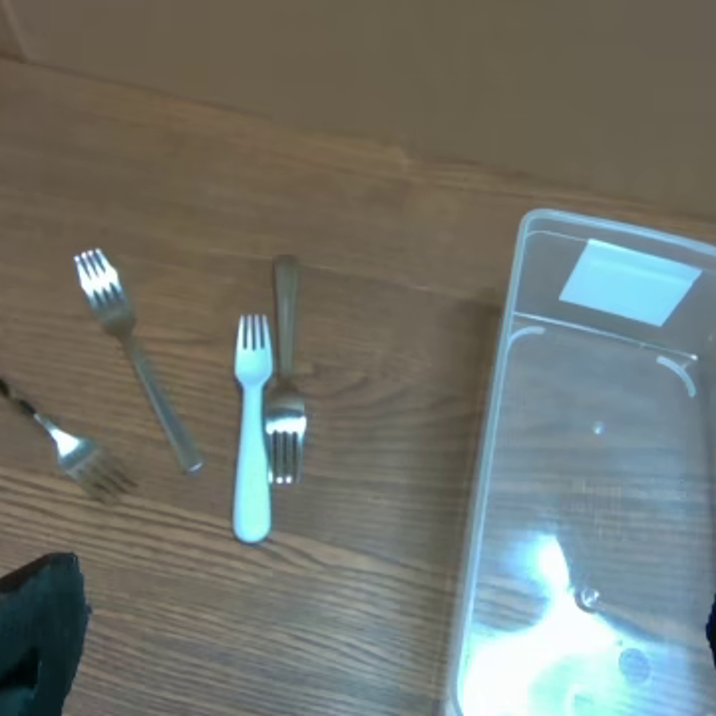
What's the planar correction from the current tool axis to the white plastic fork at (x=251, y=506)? left 4 inches, then down 7 inches
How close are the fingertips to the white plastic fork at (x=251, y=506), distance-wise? about 12 inches
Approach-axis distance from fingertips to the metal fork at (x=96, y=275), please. about 15 inches
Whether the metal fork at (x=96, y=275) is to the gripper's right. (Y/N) N
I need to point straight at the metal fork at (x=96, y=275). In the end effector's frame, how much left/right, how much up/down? left 9 inches, then down 3 inches
